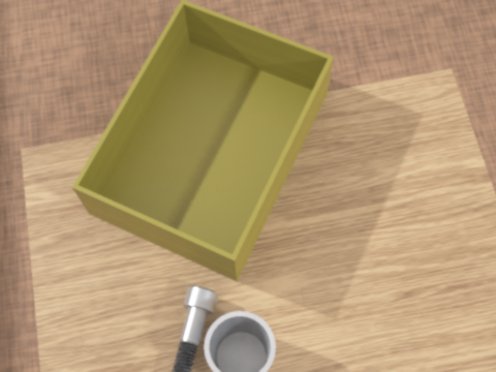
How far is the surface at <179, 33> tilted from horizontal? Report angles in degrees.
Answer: 90
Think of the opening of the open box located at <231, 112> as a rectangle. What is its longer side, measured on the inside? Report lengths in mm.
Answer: 181
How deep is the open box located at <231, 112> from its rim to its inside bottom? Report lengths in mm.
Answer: 60
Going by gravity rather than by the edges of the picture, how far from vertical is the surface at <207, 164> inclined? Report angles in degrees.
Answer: 90
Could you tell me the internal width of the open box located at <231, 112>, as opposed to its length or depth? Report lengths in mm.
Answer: 132
